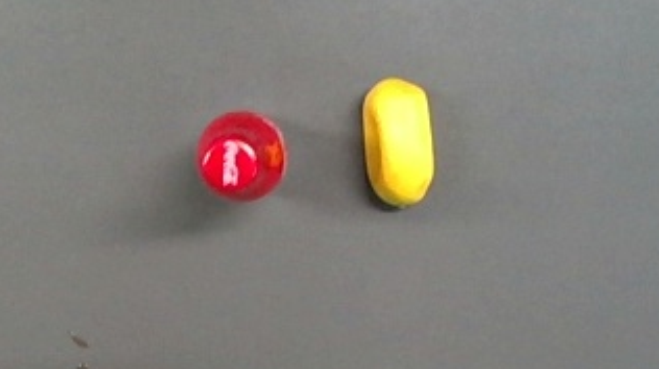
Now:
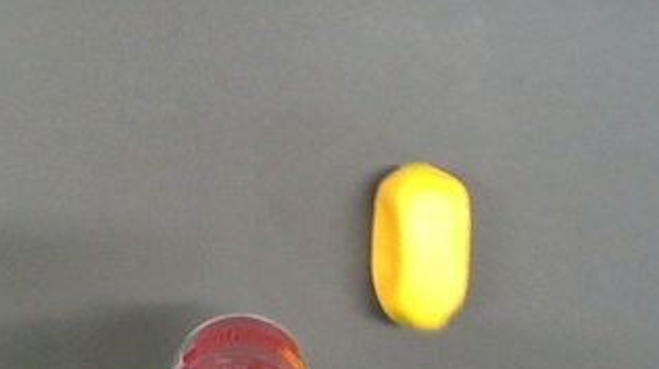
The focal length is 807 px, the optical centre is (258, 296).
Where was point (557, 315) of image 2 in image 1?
[516, 193]
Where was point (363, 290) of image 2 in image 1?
[362, 185]
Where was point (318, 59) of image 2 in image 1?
[310, 15]
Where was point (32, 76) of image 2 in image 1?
[107, 49]
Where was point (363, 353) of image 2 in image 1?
[369, 236]
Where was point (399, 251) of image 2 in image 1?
[380, 141]
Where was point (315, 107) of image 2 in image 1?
[312, 50]
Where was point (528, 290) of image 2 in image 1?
[490, 175]
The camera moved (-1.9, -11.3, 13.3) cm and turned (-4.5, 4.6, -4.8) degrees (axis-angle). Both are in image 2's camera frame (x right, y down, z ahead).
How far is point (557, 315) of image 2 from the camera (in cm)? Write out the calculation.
Match in image 1: (516, 193)
Lens distortion: small
Without the rotation = (516, 193) rotated by (4.5, -4.6, 4.8) degrees = (459, 150)
Shift in y = 150 - 315 = -165 px
Pixels from centre = 150 - 296 = -146 px
Depth = (focal length * move down - pixels from centre * move ahead) / shift = (807 * (-11.3) - (-146) * 13.3) / (-165) = (-9119.1 - (-1941.8)) / (-165) = -7177.3 / (-165) = 43.5 cm
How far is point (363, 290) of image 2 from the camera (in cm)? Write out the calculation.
Match in image 1: (362, 185)
Lens distortion: small
Without the rotation = (362, 185) rotated by (4.5, -4.6, 4.8) degrees = (309, 127)
Shift in y = 127 - 290 = -163 px
Pixels from centre = 127 - 296 = -169 px
Depth = (focal length * move down - pixels from centre * move ahead) / shift = (807 * (-11.3) - (-169) * 13.3) / (-163) = (-9119.1 - (-2247.7)) / (-163) = -6871.4 / (-163) = 42.2 cm
